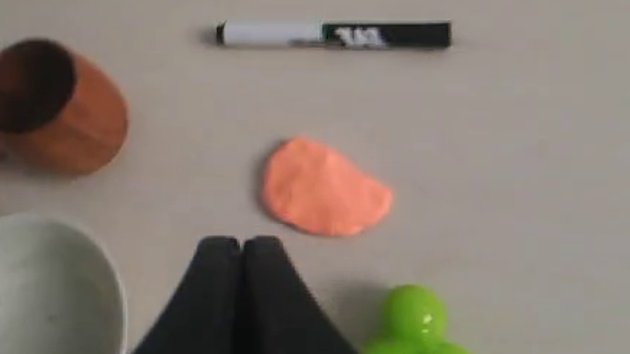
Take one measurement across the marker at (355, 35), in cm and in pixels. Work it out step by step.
Physical span ≈ 14.5 cm
Endpoints: (216, 35), (450, 35)
Span in pixels = 450 - 216 = 234 px
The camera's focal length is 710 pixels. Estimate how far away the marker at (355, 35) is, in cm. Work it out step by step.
Depth = focal length · physical span / span in pixels = 710 · 14.5 / 234 = 44.0 cm
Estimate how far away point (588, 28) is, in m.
0.41
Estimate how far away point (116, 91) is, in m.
0.44
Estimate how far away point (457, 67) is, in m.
0.42
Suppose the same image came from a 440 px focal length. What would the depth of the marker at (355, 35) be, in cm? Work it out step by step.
Depth = focal length · physical span / span in pixels = 440 · 14.5 / 234 = 27.3 cm
